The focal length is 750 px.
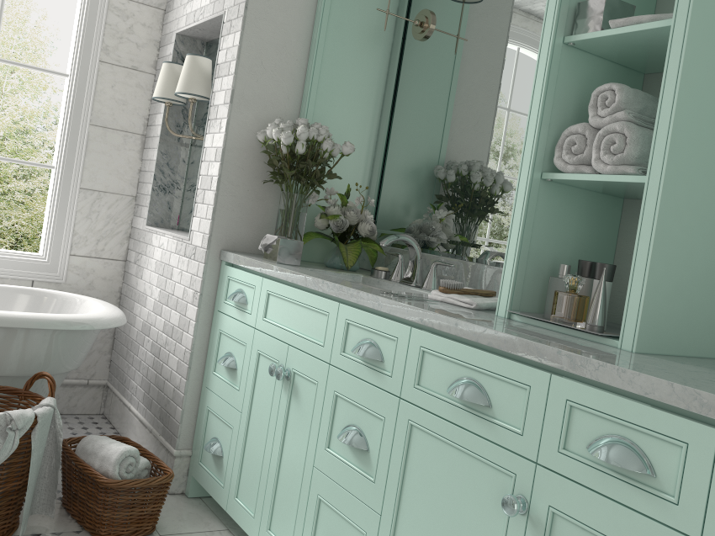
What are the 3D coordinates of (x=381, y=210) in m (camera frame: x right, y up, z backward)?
(0.12, 0.28, -3.64)

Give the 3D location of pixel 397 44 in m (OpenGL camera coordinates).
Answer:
(0.20, 1.10, -3.64)

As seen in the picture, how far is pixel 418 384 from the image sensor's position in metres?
2.15

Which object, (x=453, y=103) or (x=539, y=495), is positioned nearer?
(x=539, y=495)

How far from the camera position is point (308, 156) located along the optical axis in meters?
3.22

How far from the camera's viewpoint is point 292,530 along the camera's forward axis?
8.67 feet

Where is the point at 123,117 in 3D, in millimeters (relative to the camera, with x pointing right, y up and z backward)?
(-1361, 874, -4250)

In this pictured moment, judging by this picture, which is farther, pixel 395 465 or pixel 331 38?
pixel 331 38

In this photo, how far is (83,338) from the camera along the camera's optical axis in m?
3.38

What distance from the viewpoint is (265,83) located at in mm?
3406

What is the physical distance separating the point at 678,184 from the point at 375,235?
5.44ft

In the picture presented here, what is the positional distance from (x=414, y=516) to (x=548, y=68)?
1357mm

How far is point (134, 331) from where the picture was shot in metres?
4.10

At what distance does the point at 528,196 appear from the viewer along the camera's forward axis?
88.7 inches

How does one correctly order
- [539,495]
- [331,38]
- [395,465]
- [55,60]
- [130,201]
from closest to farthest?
[539,495] < [395,465] < [331,38] < [130,201] < [55,60]

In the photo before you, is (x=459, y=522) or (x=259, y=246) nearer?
(x=459, y=522)

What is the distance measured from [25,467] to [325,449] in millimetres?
1133

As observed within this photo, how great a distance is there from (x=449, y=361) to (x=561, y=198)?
2.20ft

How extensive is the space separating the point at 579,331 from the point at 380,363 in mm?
602

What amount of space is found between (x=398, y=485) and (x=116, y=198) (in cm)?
281

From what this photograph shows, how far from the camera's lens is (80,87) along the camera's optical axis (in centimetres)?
410

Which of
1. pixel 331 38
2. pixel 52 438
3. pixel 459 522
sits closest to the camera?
pixel 459 522

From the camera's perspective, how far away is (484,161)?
3.06 m
